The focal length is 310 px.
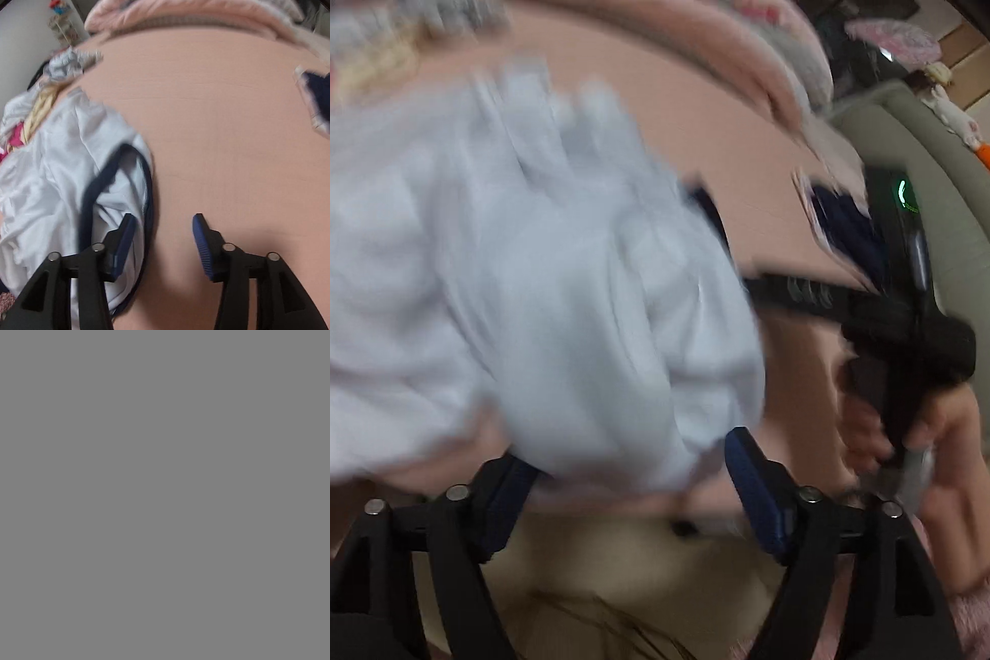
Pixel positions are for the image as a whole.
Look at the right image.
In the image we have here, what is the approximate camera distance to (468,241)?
0.343 ft

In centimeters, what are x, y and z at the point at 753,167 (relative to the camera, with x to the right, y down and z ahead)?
(14.0, -23.5, 39.7)

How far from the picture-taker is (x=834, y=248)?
39.3 centimetres

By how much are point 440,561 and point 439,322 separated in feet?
0.31

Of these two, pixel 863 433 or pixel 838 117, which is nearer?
pixel 863 433

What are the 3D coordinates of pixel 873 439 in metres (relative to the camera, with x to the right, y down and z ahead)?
(0.133, 0.063, 0.151)

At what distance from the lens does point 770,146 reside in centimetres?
51.2

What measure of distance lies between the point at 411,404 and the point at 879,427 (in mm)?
244

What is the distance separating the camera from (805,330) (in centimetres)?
27.3

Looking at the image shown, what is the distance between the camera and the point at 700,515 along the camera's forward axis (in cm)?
15.3

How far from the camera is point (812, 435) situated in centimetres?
22.2

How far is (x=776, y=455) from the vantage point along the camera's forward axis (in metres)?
0.19

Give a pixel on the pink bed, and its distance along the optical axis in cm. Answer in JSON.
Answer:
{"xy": [687, 123], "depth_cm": 37.3}

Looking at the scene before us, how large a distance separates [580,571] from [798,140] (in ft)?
3.15

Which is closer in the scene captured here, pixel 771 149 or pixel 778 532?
pixel 778 532

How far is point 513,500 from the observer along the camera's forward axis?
7.2 centimetres

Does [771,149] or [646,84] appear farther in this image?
[771,149]

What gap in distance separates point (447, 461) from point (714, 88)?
0.83 metres
